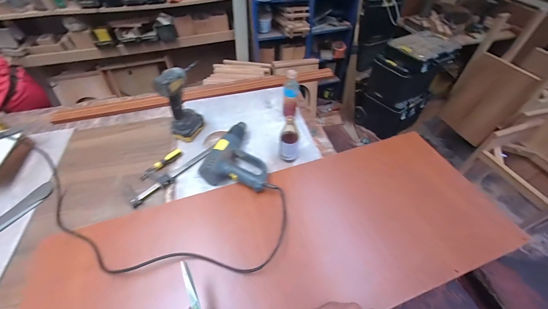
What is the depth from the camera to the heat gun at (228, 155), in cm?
74.8
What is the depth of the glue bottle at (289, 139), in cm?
72.5
